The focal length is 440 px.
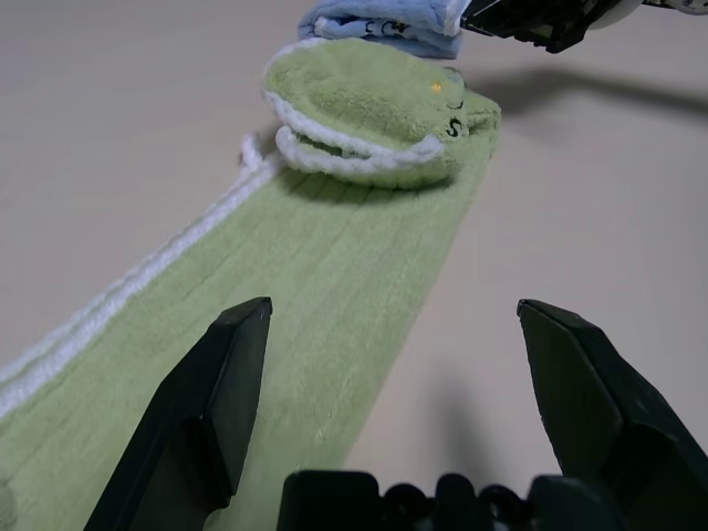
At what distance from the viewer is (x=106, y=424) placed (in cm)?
15.7

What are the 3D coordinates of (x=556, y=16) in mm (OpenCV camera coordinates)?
(135, -170, 288)

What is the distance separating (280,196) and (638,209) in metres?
0.217

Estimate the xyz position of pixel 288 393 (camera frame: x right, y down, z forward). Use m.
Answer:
(-0.024, 0.046, 0.164)

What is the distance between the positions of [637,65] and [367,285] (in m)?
0.429

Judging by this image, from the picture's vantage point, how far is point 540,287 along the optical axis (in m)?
0.218

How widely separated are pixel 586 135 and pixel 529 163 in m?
0.071

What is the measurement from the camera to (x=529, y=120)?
1.144ft

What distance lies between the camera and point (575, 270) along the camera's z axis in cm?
22.7

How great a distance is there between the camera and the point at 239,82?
0.391m

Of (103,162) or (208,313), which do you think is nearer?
(208,313)

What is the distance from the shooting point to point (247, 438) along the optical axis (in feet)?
0.323

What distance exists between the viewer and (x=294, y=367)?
171 mm

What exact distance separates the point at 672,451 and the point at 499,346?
0.122m

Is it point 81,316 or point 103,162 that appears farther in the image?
point 103,162

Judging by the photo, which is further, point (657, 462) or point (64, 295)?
point (64, 295)

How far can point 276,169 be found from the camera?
27.1cm

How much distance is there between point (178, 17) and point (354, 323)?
524 millimetres

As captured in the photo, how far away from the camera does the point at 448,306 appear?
0.679 feet

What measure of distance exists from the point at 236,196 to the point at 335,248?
0.255 feet

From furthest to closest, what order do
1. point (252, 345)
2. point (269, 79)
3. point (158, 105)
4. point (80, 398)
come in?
point (158, 105)
point (269, 79)
point (80, 398)
point (252, 345)

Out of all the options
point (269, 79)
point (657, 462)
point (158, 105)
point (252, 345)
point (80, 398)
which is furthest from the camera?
point (158, 105)

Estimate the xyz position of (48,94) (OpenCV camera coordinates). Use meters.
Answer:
(-0.258, -0.149, 0.366)
